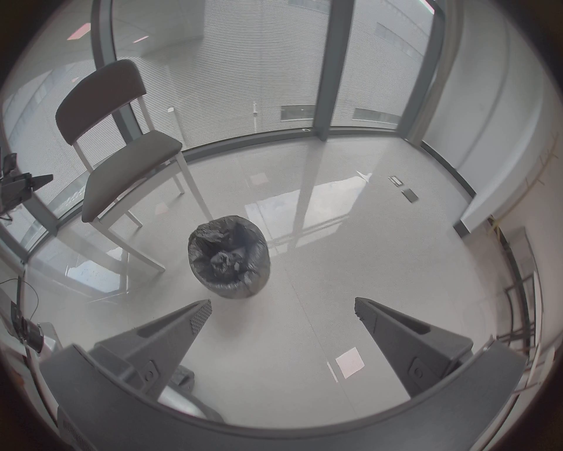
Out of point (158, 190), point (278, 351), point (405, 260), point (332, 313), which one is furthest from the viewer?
point (158, 190)

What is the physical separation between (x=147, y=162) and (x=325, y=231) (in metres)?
0.762

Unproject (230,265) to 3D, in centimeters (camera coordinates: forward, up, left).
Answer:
(41.2, -11.0, 14.3)

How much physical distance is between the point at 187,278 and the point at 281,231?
1.599 ft

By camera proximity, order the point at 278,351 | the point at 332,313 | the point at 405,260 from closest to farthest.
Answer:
the point at 278,351
the point at 332,313
the point at 405,260

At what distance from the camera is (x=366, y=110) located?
1.283 m

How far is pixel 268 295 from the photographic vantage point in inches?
22.69

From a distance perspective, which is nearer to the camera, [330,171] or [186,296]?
[186,296]

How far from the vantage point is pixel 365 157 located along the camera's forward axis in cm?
116.6

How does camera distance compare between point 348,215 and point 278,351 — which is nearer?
point 278,351

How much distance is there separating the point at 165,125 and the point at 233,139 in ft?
1.785

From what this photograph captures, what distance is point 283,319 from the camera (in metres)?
0.528

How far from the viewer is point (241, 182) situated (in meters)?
0.915

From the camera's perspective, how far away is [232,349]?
45.4cm

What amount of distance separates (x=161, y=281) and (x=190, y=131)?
1.042m

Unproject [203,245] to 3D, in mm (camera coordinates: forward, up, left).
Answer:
(441, -61, 243)

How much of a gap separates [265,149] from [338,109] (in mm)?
863

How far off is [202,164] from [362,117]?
171.6 cm

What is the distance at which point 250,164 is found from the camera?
1.017 meters

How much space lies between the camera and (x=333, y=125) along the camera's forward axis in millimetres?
1334

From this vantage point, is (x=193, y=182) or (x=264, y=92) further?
(x=264, y=92)

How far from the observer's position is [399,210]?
2.788 feet

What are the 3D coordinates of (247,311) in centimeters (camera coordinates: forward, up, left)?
(53.8, -33.2, 13.3)
